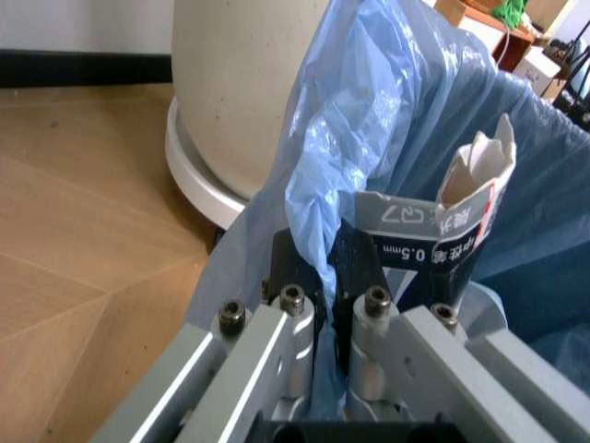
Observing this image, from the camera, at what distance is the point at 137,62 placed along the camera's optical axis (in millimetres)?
744

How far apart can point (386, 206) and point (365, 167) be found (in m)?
0.017

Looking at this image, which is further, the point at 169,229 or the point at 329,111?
the point at 169,229

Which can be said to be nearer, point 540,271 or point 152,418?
point 152,418

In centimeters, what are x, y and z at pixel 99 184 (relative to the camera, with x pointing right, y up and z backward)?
(-37.3, 5.3, -56.8)

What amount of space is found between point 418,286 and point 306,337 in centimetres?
5.5

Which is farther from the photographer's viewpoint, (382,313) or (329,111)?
(329,111)

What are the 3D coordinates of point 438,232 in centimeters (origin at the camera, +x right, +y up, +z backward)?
(5.1, -0.3, -10.4)

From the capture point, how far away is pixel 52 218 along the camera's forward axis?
0.497 metres

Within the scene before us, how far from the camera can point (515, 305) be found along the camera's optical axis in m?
0.220

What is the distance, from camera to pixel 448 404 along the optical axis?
0.063 meters

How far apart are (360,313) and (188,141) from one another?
0.541 meters

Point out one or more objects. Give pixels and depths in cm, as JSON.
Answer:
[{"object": "torn white carton", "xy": [460, 222], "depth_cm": 10.3}]

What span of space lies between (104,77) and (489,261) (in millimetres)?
824

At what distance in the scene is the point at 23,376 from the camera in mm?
373

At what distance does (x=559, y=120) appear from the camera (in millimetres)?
179

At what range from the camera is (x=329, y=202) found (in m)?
0.106

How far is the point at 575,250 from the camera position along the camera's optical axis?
0.190 metres
